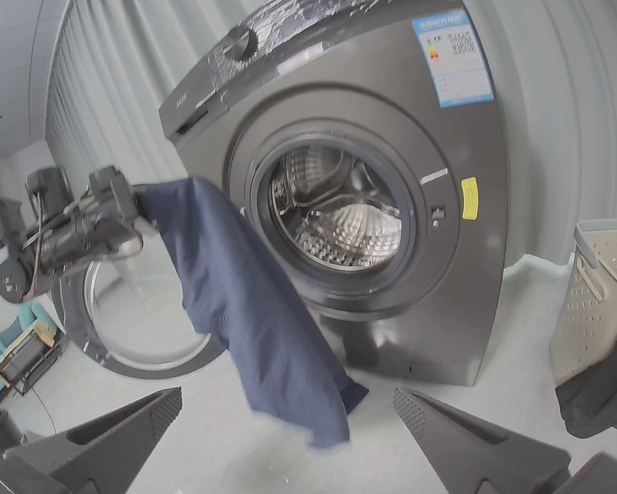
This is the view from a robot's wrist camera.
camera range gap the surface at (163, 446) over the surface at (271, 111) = 14cm
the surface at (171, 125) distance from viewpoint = 43cm
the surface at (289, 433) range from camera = 48cm
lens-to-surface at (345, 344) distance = 55cm
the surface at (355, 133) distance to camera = 31cm
